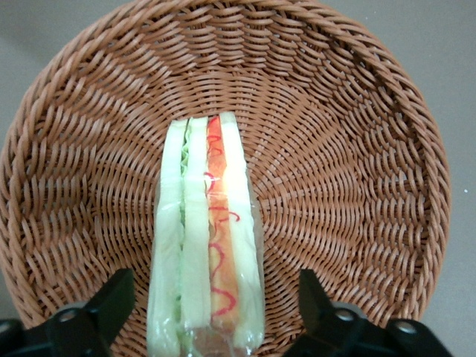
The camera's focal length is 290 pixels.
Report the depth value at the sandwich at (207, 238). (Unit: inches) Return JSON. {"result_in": 5.5}
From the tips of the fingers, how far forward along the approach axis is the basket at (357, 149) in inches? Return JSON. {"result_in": 3.1}
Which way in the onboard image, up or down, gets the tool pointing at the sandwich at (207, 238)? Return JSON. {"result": "up"}
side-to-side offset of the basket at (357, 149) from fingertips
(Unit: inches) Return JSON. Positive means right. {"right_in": 4.2}
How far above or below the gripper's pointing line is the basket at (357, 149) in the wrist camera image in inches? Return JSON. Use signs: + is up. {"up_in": 2.6}
